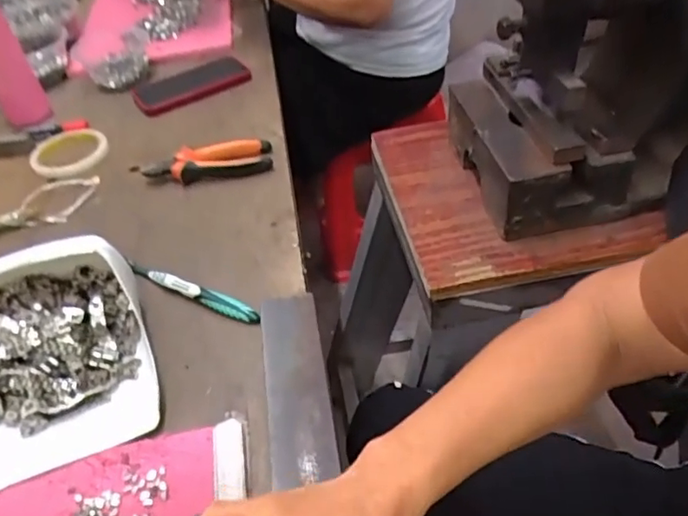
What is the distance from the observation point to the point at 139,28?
93.2 centimetres

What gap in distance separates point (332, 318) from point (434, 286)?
857mm

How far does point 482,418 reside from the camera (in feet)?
1.197

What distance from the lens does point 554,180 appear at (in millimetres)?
560

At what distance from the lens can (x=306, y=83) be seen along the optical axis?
1.239 meters

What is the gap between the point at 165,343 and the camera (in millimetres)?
508

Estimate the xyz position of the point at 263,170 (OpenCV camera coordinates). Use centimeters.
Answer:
(-9.6, -10.4, 68.6)

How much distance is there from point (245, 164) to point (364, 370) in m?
0.641

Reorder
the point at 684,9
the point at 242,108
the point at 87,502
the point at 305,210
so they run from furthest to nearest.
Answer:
the point at 305,210, the point at 242,108, the point at 684,9, the point at 87,502

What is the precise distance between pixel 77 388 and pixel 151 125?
449 millimetres

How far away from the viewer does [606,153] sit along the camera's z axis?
22.15 inches

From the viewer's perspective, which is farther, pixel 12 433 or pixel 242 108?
pixel 242 108

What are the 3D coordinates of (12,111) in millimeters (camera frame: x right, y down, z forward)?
(-469, -208, 812)

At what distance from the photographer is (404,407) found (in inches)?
25.79

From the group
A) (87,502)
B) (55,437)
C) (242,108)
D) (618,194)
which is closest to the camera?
(87,502)

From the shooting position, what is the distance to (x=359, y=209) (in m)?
1.491

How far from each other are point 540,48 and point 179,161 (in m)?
0.409

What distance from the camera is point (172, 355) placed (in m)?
0.498

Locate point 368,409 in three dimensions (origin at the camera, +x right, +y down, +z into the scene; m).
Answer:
(0.028, 0.172, 0.654)

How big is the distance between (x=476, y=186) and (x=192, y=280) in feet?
1.135

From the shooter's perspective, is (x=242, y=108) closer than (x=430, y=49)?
Yes

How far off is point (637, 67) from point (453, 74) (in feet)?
5.908

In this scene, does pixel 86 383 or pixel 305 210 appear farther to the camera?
pixel 305 210
